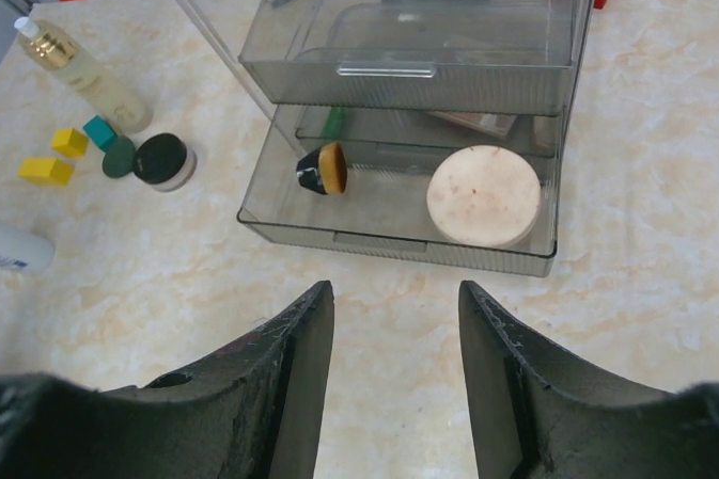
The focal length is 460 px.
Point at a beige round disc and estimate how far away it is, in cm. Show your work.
Location: (485, 185)
Endpoints: (429, 185), (538, 207)
Size in the image = √((538 - 429)² + (207 - 185)²) = 111 px
Physical size ≈ 8.6 cm
Depth = focal length · physical size / size in the image = 460 · 8.6 / 111 = 35.6 cm
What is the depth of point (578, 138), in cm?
44.2
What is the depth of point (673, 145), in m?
0.420
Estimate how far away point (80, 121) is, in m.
0.598
